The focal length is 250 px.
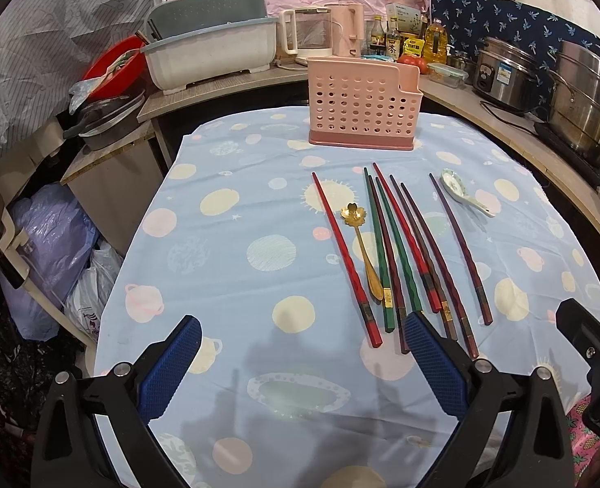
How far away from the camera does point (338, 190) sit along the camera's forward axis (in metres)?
0.310

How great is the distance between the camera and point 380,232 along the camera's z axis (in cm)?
25.6

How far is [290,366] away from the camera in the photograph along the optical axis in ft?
0.572

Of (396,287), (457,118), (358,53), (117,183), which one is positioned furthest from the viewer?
(358,53)

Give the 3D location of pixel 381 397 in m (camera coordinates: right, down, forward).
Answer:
(0.059, 0.112, 0.152)

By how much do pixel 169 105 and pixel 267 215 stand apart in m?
0.467

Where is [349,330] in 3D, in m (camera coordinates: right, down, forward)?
(0.040, 0.070, 0.191)

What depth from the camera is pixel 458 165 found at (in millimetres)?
354

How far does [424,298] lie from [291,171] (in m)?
0.238

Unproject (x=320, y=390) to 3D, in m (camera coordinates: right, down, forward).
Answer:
(0.014, 0.106, 0.161)

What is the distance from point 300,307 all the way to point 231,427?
115 millimetres

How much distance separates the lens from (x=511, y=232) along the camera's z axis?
0.820ft

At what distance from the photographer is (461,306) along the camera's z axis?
0.192 meters

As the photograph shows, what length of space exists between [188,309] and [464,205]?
1.155 ft

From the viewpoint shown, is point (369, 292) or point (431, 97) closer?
point (369, 292)

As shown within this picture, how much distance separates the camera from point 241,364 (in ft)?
0.578

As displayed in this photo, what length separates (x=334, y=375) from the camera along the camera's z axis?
168 millimetres

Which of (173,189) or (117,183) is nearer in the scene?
(173,189)

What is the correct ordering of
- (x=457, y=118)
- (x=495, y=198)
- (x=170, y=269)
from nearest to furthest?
(x=170, y=269) < (x=495, y=198) < (x=457, y=118)

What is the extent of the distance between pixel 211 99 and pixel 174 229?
46.5cm

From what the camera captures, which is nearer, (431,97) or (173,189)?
(173,189)

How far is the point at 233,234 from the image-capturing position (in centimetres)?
26.7

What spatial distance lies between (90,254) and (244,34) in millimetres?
891
